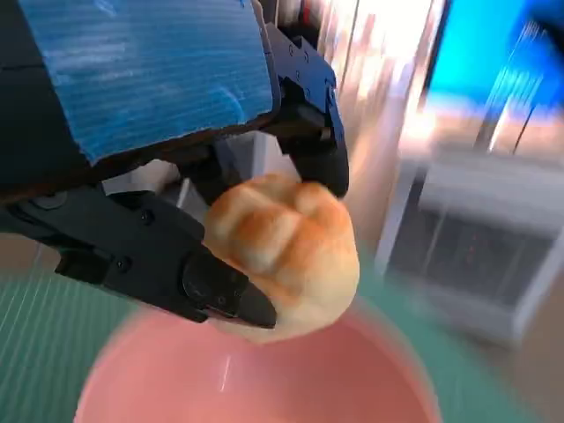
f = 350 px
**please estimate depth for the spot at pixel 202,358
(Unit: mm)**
247

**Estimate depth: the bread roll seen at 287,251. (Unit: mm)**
129

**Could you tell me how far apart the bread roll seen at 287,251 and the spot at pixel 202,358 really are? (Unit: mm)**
160

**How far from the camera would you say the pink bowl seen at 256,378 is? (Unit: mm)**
260

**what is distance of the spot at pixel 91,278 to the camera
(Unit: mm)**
72

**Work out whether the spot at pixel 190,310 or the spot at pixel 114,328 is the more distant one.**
spot at pixel 114,328

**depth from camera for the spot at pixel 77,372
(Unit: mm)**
284

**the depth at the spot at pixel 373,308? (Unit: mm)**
397

